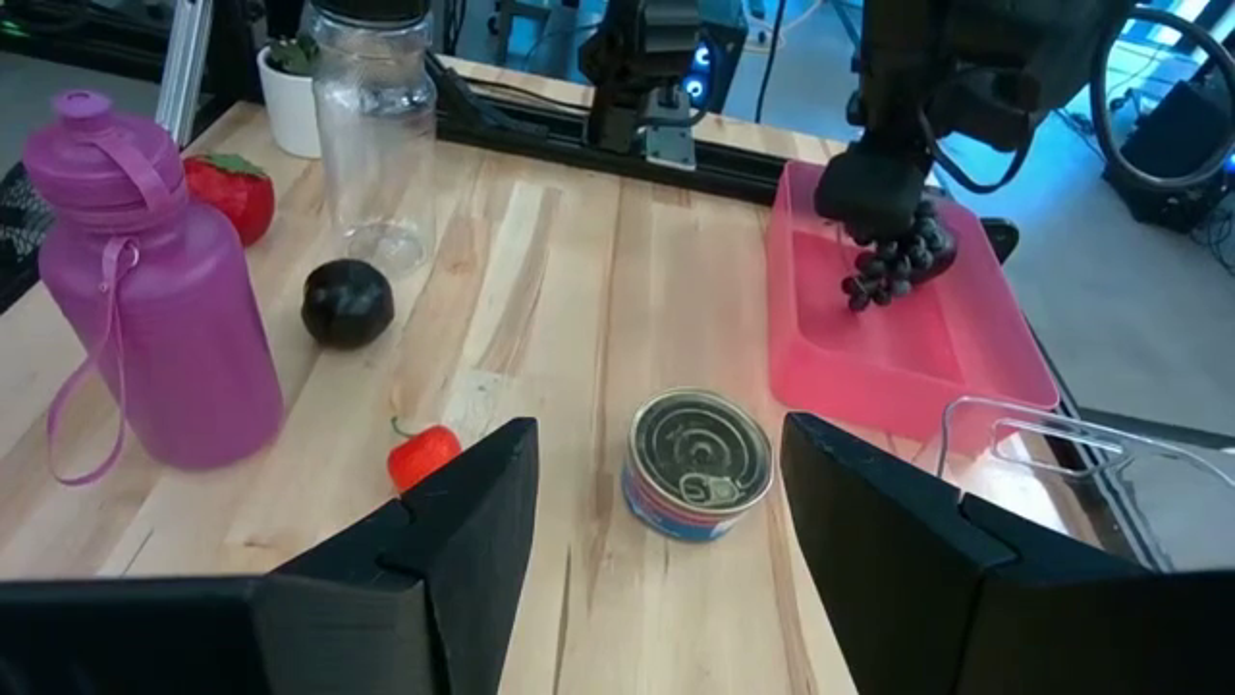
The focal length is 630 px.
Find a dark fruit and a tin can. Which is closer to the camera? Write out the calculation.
Dark fruit: at (350, 298), depth: about 39.1 cm
Tin can: at (697, 475), depth: about 35.1 cm
Comparison: 35.1 < 39.1
Closer to the camera: tin can
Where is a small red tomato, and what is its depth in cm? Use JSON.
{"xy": [228, 184], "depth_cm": 42.4}
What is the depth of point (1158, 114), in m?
2.947
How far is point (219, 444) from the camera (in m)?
0.327
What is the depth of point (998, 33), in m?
0.310
